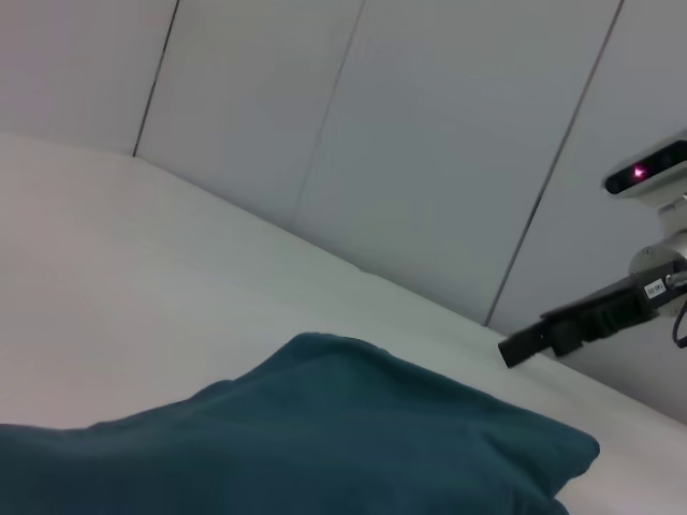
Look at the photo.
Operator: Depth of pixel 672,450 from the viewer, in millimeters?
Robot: 659 mm
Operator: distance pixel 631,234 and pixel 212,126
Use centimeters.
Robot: 72.4 cm
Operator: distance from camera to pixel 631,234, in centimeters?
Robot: 83.3 cm
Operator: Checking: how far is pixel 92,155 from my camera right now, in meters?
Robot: 1.141 m
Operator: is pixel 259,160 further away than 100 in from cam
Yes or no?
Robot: no
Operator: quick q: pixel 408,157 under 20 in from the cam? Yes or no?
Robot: no
